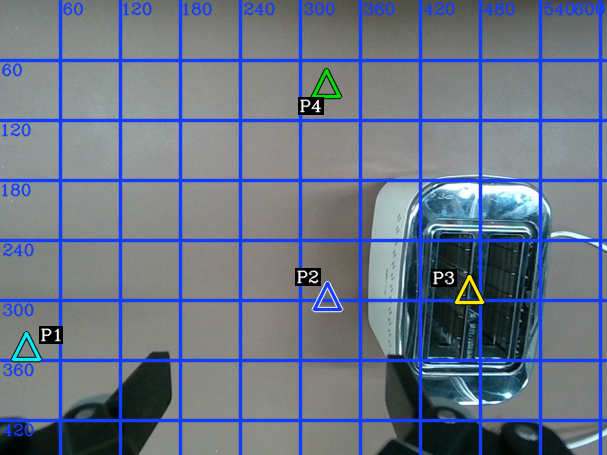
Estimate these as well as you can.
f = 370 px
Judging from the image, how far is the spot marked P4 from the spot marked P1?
about 60.4 centimetres
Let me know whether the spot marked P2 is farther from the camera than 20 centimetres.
yes
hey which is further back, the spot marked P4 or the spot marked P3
the spot marked P4
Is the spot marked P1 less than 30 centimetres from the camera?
no
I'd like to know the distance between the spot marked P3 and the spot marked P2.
about 23.1 centimetres
